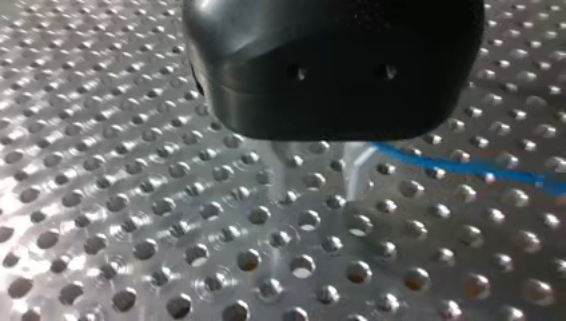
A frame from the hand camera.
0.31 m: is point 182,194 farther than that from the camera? no
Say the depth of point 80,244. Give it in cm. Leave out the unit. 16.0
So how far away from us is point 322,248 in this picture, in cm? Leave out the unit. 15.3
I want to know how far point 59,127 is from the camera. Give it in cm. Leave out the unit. 20.3
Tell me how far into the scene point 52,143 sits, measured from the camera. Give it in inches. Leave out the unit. 7.7
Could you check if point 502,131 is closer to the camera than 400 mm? yes
